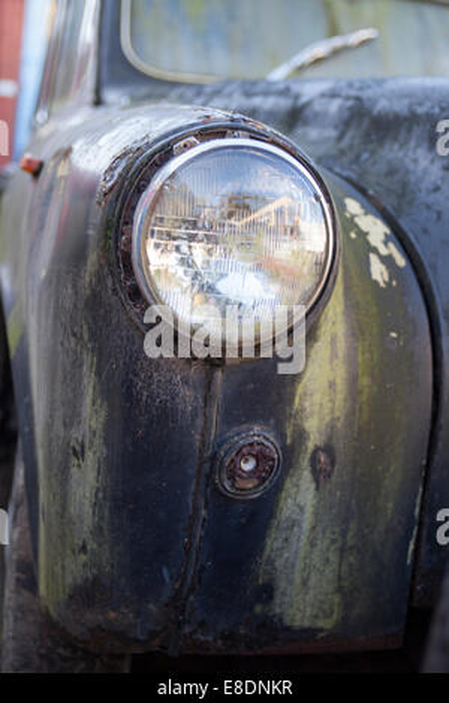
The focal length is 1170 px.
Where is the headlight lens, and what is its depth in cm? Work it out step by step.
Pixel: (232, 232)
Edges: (133, 244), (330, 220)
Size in the image = sqrt((330 - 133)^2 + (244 - 220)^2) = 198 px
Actual size ≈ 17.5 cm
Distance = focal length * actual size / size in the image = 1170 * 17.5 / 198 = 103.4 cm
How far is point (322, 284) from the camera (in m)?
1.073
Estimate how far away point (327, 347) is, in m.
1.134
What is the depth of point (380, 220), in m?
1.226
